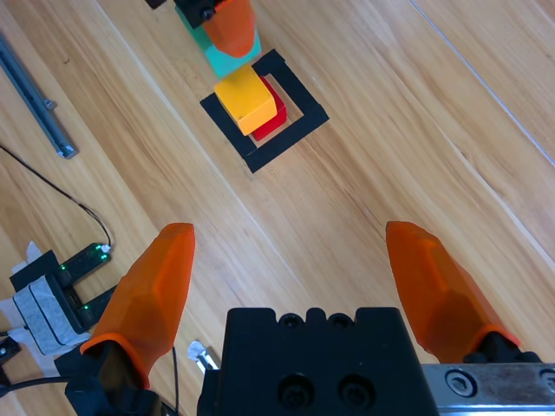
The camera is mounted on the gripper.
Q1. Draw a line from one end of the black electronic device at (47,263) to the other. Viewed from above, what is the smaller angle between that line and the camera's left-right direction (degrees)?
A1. 32 deg

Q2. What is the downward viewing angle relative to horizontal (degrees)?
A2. 83 deg

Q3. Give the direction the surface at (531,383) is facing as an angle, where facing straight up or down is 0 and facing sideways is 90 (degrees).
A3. 49 deg

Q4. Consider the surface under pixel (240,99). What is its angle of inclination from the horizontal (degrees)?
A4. 1 deg

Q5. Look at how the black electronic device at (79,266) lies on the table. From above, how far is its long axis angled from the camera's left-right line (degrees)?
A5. 34 deg

